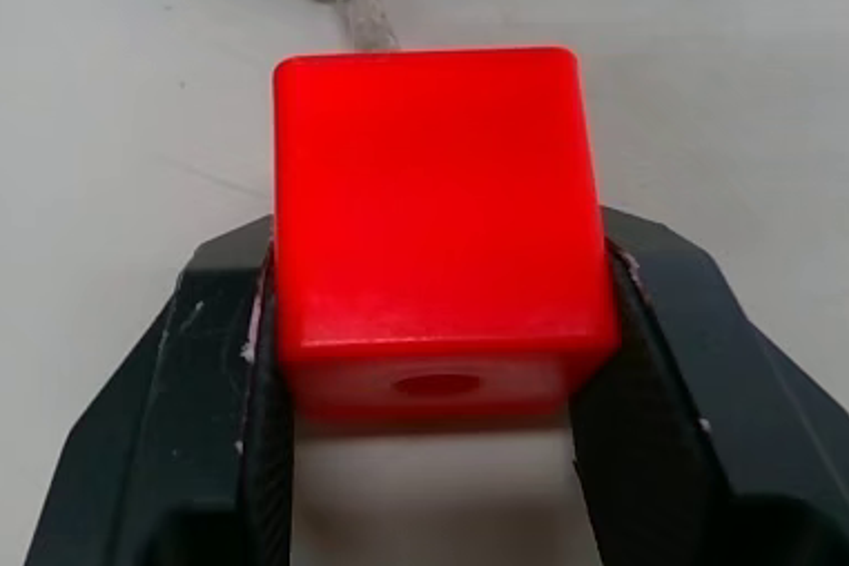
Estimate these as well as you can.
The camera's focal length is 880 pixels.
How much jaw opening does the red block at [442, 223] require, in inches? Around 1.1 in, I'd say.
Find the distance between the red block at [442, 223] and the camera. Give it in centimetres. The camera is 7.5 cm from the red block at [442, 223].
